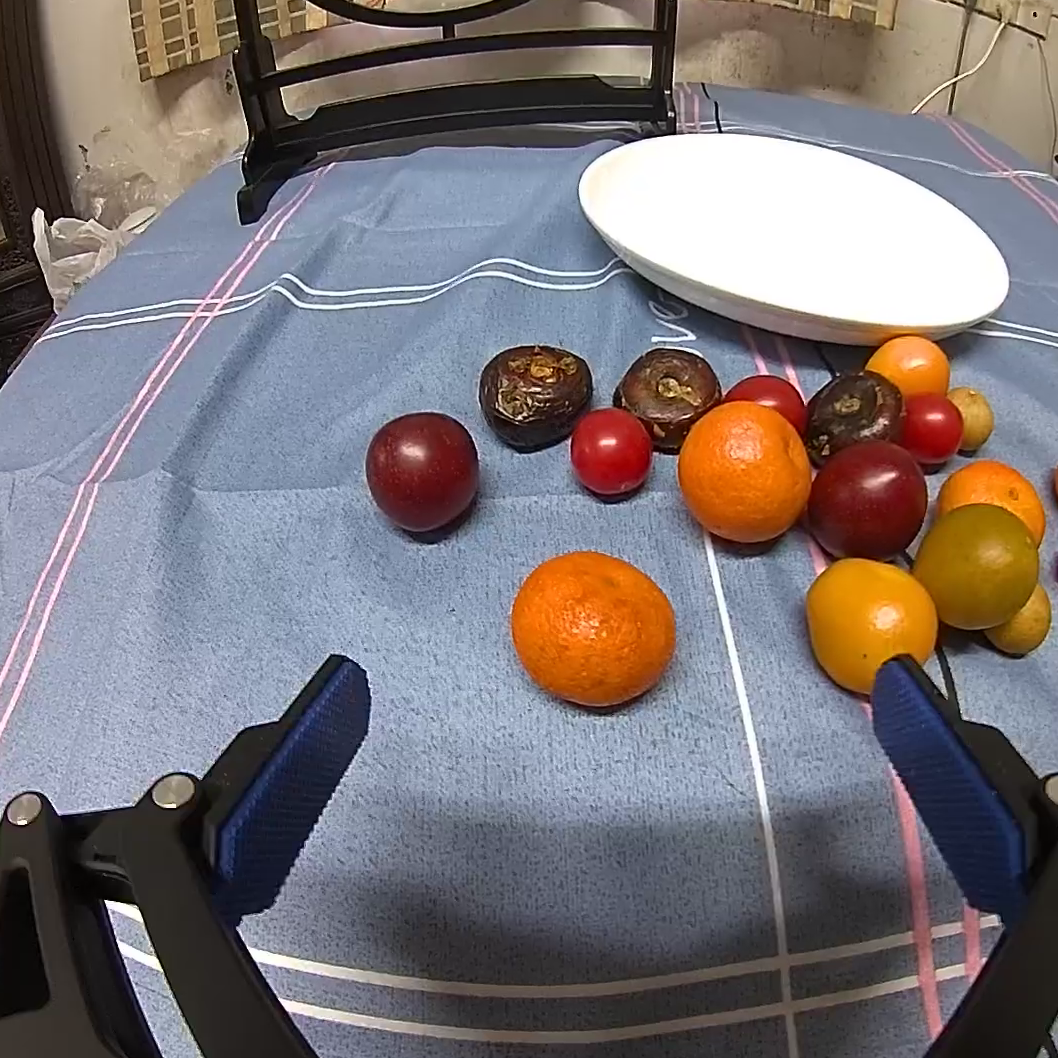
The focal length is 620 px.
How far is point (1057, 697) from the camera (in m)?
0.162
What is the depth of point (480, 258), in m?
0.323
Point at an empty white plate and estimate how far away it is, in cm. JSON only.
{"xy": [792, 234], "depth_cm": 35.0}
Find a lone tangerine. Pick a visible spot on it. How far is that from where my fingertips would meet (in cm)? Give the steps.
Where the fingertips would meet: pixel (617, 651), depth ~ 13.1 cm
Lone tangerine: pixel (592, 629), depth ~ 14.8 cm
Ahead = object depth - fingertip depth = 14.8 - 13.1 = 1.7 cm
Right of the fingertips ~ -0.6 cm
Down from the fingertips ~ -0.1 cm
Straight-line distance = sqrt(ahead**2 + right**2 + down**2) = sqrt(1.7**2 + (-0.6)**2 + (-0.1)**2) = 1.8 cm
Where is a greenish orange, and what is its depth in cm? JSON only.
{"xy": [976, 565], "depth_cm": 15.2}
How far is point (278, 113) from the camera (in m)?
0.399
